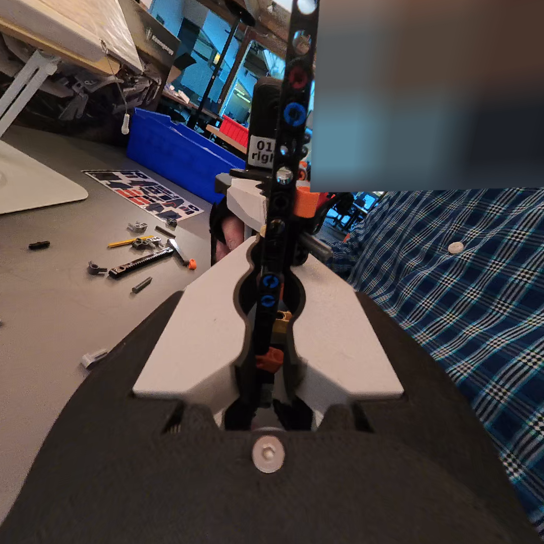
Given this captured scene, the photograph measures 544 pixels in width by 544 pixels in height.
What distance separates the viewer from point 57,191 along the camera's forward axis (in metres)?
0.335

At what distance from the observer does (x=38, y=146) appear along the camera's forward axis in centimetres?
41.4

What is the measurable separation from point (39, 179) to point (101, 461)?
415 millimetres

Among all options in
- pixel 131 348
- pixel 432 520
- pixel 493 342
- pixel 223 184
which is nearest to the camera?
pixel 432 520

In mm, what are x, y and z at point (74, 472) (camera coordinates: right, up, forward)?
(-37, -37, 51)

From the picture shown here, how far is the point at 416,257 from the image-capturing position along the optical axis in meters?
0.238

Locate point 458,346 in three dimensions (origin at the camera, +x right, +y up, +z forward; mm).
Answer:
(117, -46, 172)

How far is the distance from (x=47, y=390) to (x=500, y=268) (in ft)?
0.954

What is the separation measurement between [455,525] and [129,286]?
0.290 meters

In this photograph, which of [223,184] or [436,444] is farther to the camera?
[223,184]

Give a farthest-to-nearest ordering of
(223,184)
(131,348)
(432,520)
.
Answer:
(223,184) > (131,348) > (432,520)

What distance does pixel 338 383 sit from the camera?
0.215 feet

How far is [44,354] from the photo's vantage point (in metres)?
0.180

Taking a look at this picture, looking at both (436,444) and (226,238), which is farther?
(226,238)

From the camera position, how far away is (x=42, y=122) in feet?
1.510

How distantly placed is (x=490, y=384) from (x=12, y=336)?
0.290m

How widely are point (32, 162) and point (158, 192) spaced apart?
0.636 feet

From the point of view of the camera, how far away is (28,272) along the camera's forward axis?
0.735 feet

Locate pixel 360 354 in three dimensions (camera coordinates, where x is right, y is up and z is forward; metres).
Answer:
(0.024, -0.022, 0.073)

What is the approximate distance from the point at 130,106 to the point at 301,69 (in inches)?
26.51

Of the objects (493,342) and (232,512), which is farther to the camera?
(493,342)

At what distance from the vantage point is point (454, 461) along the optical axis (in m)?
0.053

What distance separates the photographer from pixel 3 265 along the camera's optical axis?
0.217m
